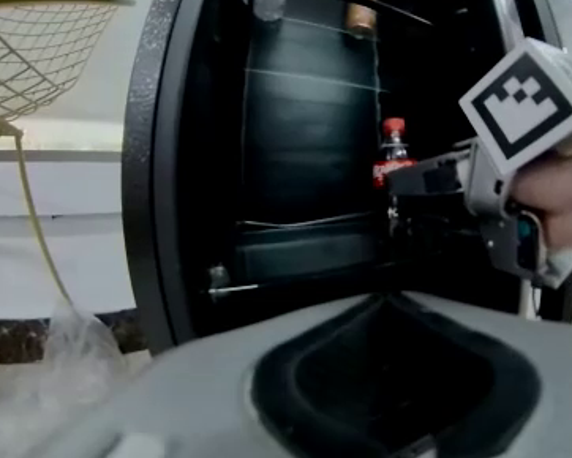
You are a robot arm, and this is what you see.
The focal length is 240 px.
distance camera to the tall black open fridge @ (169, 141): 13 centimeters
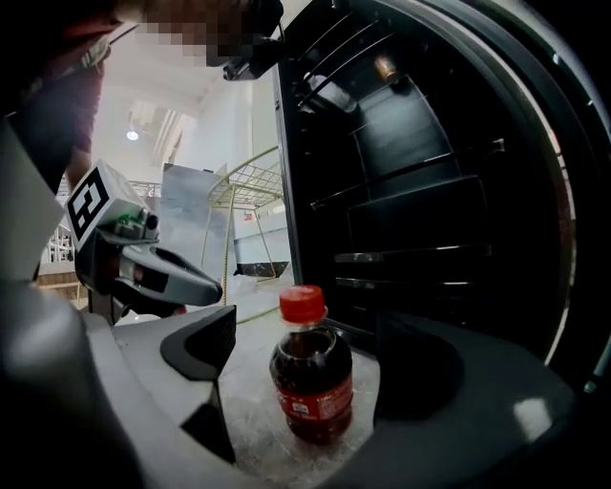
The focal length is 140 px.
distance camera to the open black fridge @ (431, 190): 22 centimeters
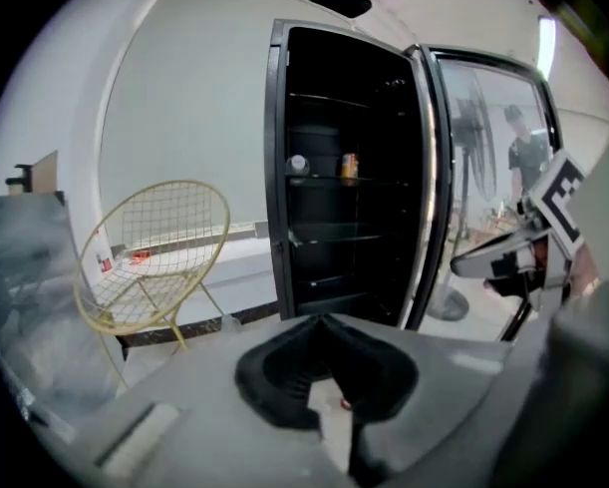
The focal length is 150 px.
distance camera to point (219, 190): 74 centimeters
